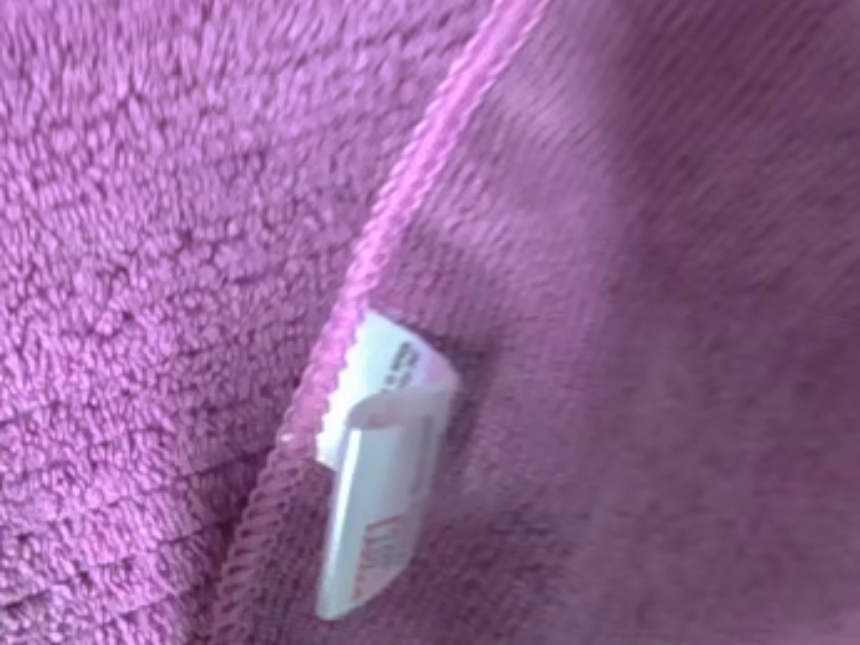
Set the gripper width for the white tag near (x=400, y=379): how wide is it?
[a] 3.7 cm
[b] 1.7 cm
Answer:
b
longest dimension the white tag near (x=400, y=379)
[a] 4.2 cm
[b] 1.9 cm
[c] 9.3 cm
Answer:
a
What is the Euclidean distance between the white tag near (x=400, y=379) and the fluffy purple terry cloth near (x=33, y=217)?
[a] 5.0 cm
[b] 10.6 cm
Answer:
a
